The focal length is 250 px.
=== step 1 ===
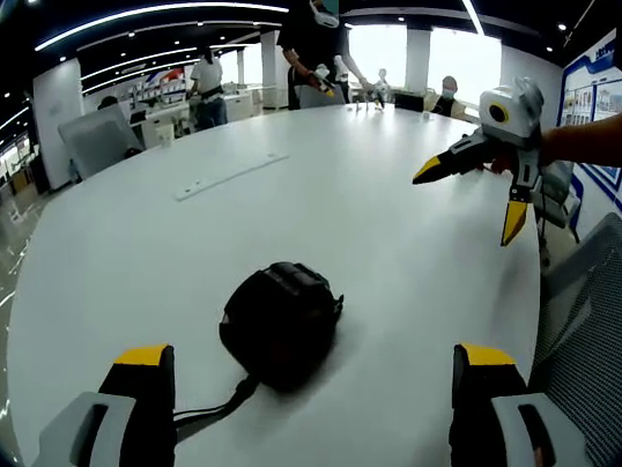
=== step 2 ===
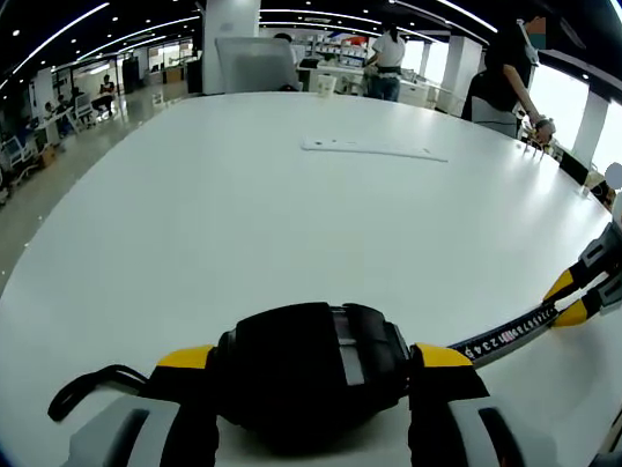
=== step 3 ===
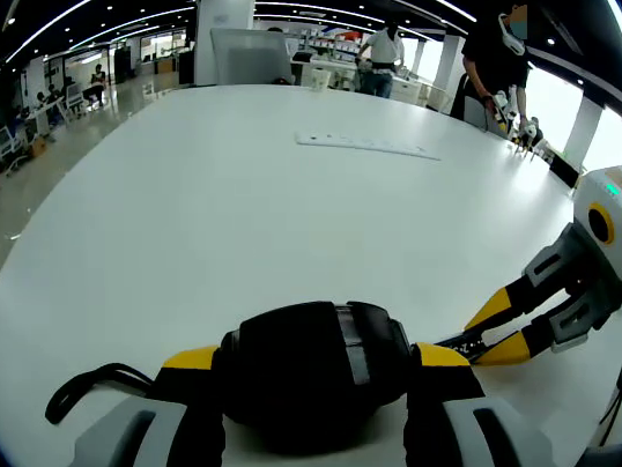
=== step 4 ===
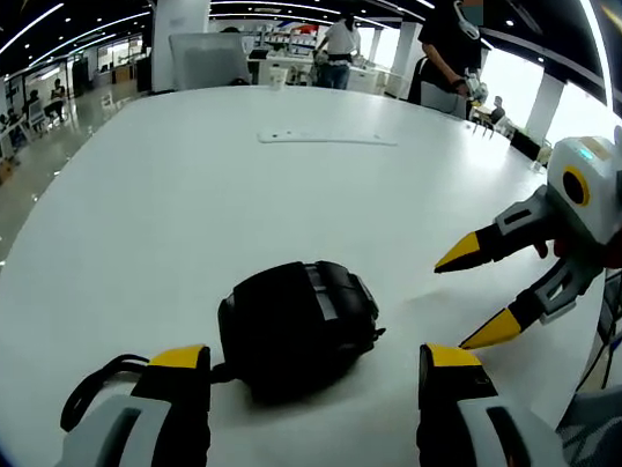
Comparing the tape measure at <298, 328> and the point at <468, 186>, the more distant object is the point at <468, 186>.
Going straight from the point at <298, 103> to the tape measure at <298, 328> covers 0.733 meters.
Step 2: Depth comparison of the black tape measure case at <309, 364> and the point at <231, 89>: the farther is the point at <231, 89>.
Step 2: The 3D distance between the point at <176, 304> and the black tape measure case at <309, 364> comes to 0.152 meters.
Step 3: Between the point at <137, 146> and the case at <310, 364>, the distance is 0.501 meters.
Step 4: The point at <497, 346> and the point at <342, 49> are 2.992 meters apart.
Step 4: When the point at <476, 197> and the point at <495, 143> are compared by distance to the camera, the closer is the point at <476, 197>.
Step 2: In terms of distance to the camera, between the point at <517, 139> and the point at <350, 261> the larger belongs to the point at <517, 139>.
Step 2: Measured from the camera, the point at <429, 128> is 0.645 meters away.
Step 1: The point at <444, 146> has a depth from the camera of 0.762 meters.
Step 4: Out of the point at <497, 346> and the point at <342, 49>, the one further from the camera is the point at <342, 49>.
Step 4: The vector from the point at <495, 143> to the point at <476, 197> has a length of 0.963 meters.
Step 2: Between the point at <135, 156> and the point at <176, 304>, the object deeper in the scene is the point at <135, 156>.
